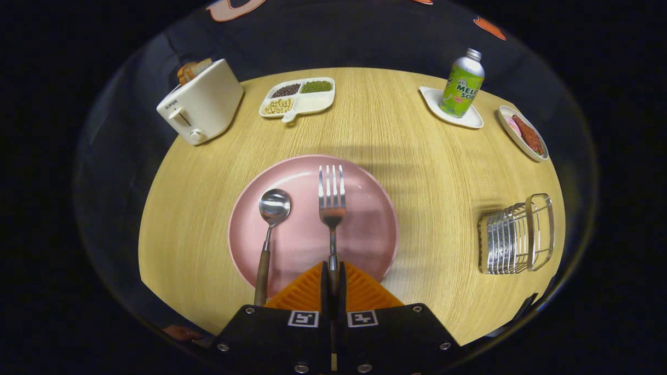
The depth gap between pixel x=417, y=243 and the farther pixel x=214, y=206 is 50 mm.
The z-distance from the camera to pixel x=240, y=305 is 170 mm.
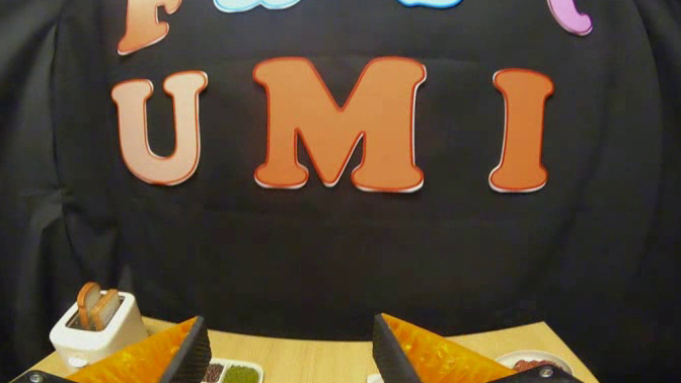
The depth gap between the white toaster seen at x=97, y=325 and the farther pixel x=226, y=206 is 330 mm.
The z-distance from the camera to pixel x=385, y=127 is 640 mm.
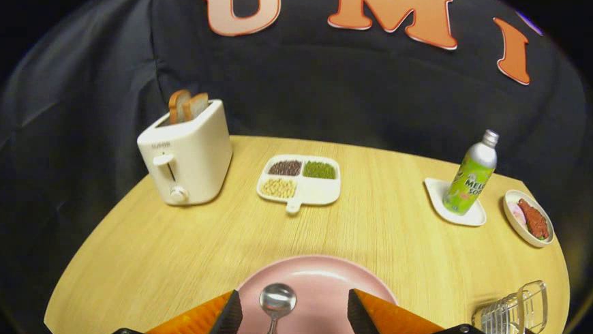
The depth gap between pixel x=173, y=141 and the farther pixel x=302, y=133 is 428 mm.
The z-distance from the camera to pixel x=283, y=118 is 734 mm.
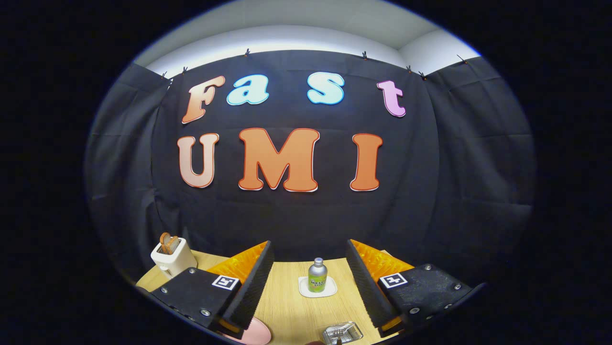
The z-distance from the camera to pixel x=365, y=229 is 706 mm.
